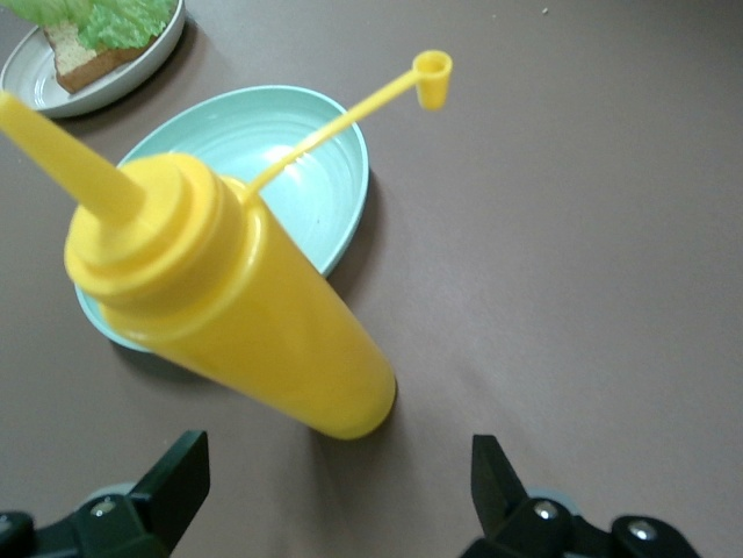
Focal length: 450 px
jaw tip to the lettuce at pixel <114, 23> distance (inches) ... 17.5
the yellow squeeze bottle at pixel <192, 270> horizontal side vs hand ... left
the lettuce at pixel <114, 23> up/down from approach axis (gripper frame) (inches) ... up 10.4
